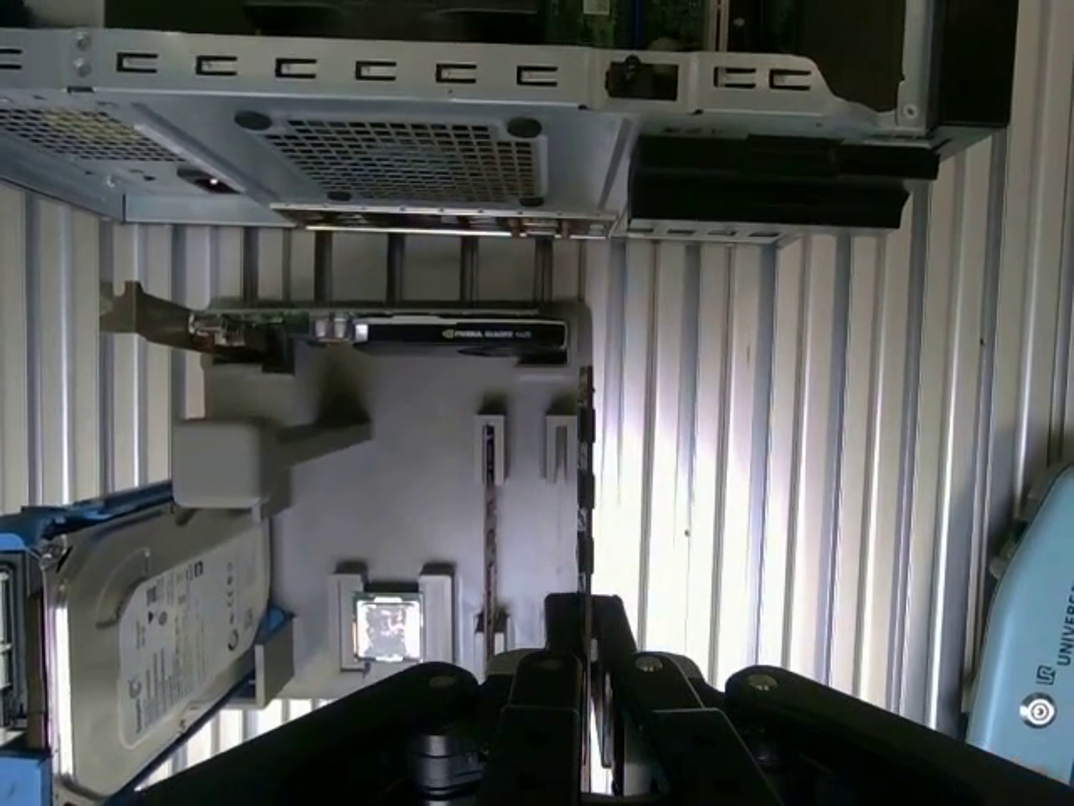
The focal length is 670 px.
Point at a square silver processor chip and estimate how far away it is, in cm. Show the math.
Location: (386, 617)
Opposite edges: (388, 595), (388, 662)
Span in pixels = 662 - 595 = 67 px
Physical span ≈ 3.6 cm
Distance = focal length × physical span / span in pixels = 670 × 3.6 / 67 = 36.0 cm
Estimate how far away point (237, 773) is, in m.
0.08
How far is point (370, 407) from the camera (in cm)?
34.9
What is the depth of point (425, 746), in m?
0.10
